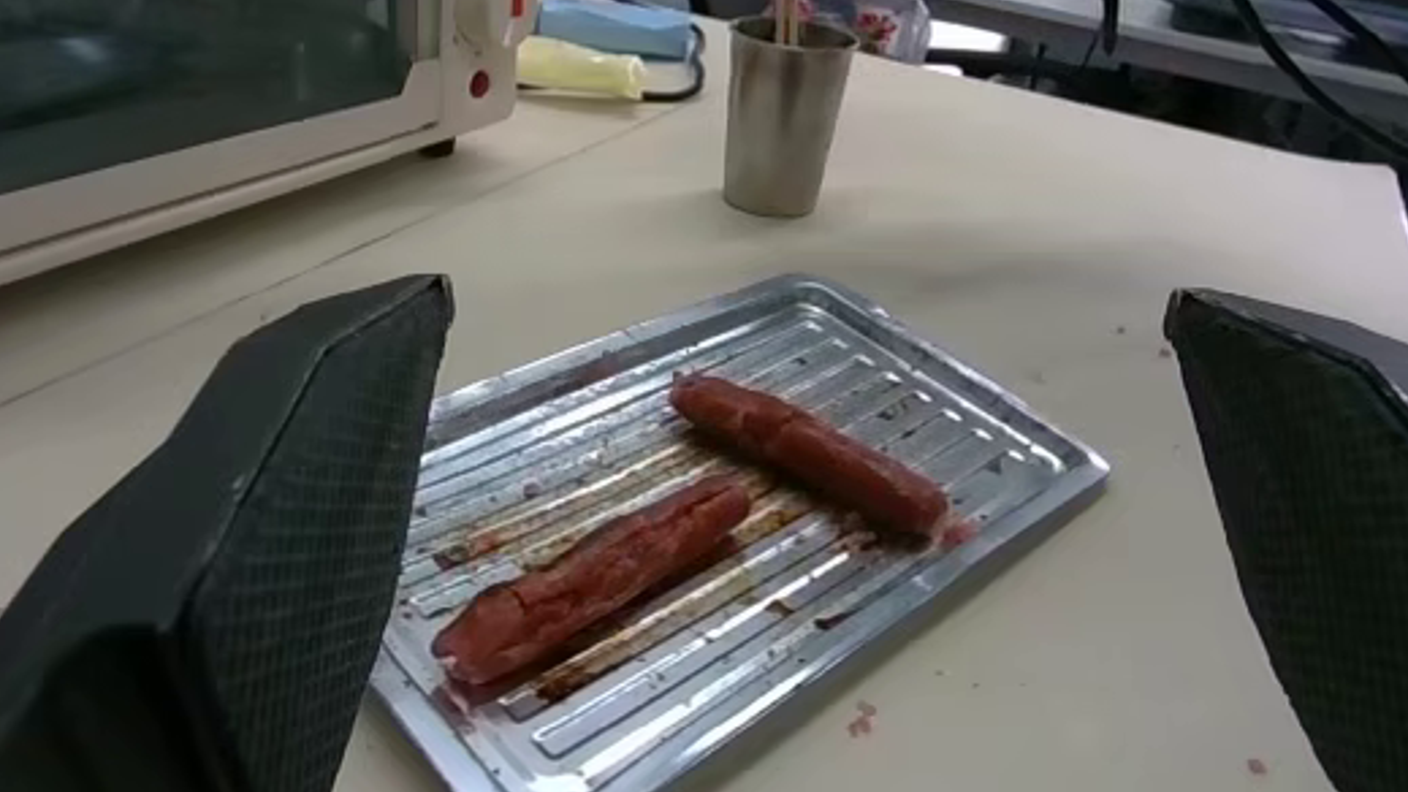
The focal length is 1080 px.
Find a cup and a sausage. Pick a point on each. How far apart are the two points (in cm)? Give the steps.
Cup: pixel (782, 93), depth: about 49.7 cm
Sausage: pixel (516, 622), depth: about 23.6 cm
Gap in the image plane: about 17.0 cm
Depth gap = 49.7 - 23.6 = 26.1 cm
Total distance = sqrt(gap in the image plane^2 + depth gap^2) = sqrt(17.0^2 + 26.1^2) = 31.1 cm
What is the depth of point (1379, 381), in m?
0.074
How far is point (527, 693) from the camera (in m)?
0.233
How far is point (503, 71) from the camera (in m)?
0.526
